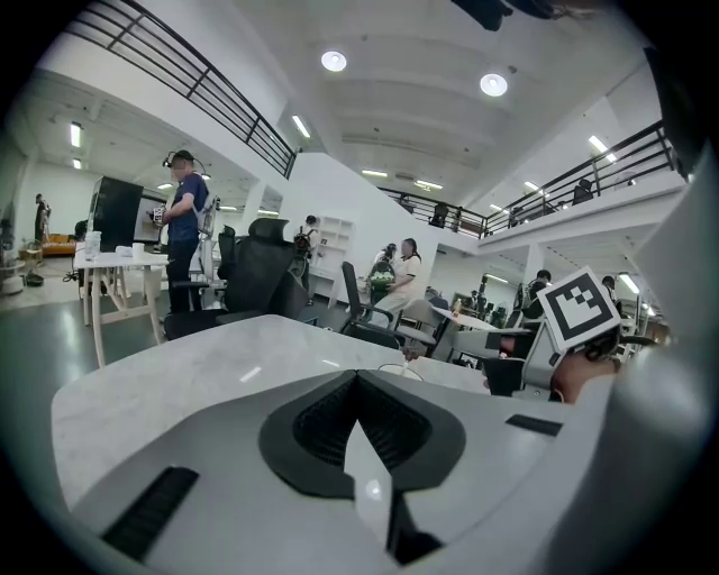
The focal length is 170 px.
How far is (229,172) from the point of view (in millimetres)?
2663

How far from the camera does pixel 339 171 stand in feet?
11.302

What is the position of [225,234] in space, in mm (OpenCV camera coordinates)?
(-1976, -819, 2089)

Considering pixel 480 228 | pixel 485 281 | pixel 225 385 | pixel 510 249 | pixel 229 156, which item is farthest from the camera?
pixel 485 281

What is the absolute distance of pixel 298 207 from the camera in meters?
3.627

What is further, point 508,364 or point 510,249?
point 510,249

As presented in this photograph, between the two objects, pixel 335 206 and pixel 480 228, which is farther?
pixel 480 228

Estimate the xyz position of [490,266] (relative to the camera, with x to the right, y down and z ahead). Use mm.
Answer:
(4666, -781, 5052)

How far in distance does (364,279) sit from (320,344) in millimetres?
2984

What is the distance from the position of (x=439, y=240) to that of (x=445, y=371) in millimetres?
4732

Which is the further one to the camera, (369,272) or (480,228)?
(480,228)

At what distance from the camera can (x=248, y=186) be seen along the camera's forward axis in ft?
10.956

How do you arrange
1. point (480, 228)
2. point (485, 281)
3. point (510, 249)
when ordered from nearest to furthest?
point (510, 249) < point (480, 228) < point (485, 281)

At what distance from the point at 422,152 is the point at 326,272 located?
5.658 meters

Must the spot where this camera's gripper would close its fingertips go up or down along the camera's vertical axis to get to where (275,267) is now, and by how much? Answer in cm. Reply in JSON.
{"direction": "up", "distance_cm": 17.4}

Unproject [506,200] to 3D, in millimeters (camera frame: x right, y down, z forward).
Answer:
(5704, -3409, 4834)

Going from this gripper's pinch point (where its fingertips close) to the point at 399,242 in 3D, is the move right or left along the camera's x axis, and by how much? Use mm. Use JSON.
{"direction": "right", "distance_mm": 854}

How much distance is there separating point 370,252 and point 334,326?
1733 millimetres

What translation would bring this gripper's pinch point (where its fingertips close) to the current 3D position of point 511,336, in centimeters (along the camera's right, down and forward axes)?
(15.9, -0.2, 3.3)

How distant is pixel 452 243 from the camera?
171.67 inches

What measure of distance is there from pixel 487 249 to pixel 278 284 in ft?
16.749

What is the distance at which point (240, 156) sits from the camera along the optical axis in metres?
2.279

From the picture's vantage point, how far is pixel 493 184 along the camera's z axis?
4.025m

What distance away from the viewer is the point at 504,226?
3545 mm

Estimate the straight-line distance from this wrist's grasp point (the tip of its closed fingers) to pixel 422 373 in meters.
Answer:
0.399

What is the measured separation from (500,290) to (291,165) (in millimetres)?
7736

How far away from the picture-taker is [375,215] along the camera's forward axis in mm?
3399
